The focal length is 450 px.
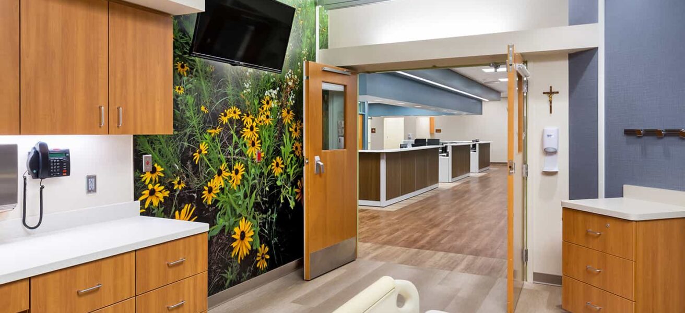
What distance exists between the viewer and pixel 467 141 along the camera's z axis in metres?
17.5

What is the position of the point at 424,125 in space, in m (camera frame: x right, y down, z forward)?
(3.67, -1.36, 20.11)

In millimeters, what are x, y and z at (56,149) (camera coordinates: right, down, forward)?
(-1496, -37, 2355)

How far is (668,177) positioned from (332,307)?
103 inches

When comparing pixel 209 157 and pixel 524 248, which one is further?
pixel 524 248

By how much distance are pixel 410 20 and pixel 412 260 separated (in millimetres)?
2448

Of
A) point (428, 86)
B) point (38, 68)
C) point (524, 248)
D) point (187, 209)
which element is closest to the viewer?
point (38, 68)

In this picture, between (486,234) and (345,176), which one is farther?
(486,234)

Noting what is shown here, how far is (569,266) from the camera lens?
3.24 m

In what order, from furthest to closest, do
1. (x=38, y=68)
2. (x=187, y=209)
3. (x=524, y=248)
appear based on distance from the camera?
1. (x=524, y=248)
2. (x=187, y=209)
3. (x=38, y=68)

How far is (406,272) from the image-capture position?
434 cm

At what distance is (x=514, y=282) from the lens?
130 inches

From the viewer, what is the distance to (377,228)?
6.39m

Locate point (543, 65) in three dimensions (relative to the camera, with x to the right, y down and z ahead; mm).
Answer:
(1747, -788, 3924)

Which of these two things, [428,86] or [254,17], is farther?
[428,86]

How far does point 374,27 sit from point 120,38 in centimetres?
273

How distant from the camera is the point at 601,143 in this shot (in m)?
3.66

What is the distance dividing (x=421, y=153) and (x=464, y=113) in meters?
6.67

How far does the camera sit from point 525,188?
3.96 m

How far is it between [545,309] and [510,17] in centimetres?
243

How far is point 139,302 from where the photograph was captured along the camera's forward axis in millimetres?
2137

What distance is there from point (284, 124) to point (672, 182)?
3.05m

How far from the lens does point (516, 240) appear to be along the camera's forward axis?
3.51 meters
